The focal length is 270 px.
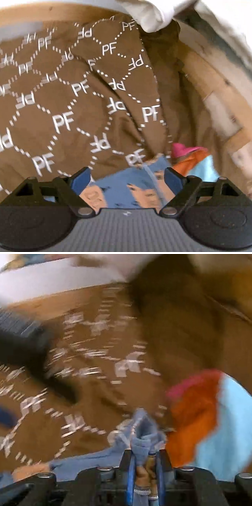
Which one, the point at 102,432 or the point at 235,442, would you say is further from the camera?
the point at 102,432

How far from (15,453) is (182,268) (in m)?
0.39

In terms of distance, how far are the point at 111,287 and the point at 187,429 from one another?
1.086 ft

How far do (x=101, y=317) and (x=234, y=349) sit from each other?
0.825 ft

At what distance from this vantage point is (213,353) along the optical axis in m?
0.34

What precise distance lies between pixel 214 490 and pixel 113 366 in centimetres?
26.0

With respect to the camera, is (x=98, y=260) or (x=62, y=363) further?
(x=62, y=363)

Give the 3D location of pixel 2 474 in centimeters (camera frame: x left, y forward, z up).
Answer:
(14.2, 27.4, -10.5)

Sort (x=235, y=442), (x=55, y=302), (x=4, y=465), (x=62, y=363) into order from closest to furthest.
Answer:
(x=235, y=442) < (x=4, y=465) < (x=62, y=363) < (x=55, y=302)

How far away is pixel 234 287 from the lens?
1.487 ft

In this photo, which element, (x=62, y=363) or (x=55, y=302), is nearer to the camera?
(x=62, y=363)

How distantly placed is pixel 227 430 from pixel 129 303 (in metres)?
0.27

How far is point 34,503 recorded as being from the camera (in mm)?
69

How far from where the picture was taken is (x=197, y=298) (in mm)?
431

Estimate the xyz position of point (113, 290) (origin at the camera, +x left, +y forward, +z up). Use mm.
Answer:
(23, 467, 158)

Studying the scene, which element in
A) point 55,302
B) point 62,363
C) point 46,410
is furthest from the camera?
point 55,302

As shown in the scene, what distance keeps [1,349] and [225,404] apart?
17.2 centimetres

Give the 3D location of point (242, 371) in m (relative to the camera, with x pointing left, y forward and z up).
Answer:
(-0.114, 0.253, 0.008)

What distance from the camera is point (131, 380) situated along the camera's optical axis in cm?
30.4

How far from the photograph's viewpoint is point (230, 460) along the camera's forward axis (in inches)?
7.38

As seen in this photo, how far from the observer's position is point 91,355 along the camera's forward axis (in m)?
0.37

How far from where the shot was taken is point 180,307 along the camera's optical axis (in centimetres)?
42.1

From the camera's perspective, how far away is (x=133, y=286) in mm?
455
